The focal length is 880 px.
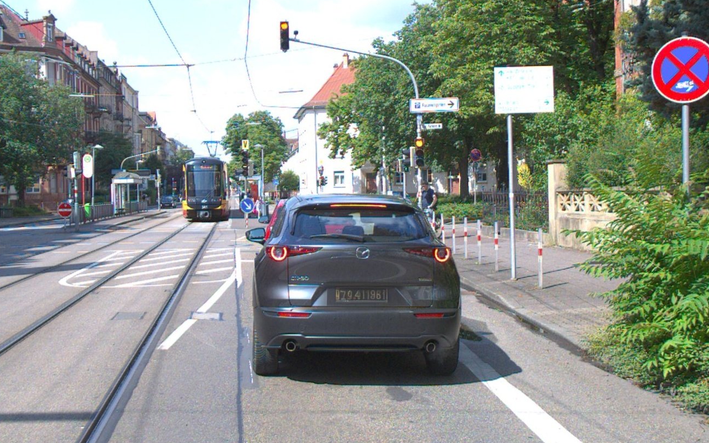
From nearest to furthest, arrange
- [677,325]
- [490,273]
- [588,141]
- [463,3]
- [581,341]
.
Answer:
[677,325] < [581,341] < [490,273] < [588,141] < [463,3]

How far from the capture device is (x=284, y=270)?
7081mm

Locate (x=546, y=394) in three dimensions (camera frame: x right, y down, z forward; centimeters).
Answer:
(153, 132, 716)

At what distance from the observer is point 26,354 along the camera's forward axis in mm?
8569

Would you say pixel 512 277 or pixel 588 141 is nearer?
pixel 512 277

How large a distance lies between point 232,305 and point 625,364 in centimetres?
603

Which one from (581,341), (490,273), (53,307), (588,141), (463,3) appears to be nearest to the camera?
(581,341)

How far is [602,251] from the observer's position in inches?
311

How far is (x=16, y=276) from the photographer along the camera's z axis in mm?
17278

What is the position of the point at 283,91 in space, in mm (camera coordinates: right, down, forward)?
(-4956, -8622, 61144)

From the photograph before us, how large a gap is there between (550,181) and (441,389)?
52.5 ft

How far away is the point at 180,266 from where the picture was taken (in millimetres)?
18536

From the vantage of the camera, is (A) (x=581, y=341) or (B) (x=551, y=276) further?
(B) (x=551, y=276)

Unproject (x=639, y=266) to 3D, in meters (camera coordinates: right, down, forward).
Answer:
(2.55, 0.38, 8.06)

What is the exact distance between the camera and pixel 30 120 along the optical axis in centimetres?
6842

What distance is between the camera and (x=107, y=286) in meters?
14.9

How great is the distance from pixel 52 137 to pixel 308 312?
2577 inches

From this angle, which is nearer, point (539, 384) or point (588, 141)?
point (539, 384)

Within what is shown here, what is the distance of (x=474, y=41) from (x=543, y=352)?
26375 millimetres

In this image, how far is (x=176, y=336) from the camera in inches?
371

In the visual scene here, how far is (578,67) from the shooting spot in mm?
35262

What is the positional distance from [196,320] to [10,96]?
2357 inches

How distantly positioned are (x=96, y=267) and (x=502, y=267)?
8560mm
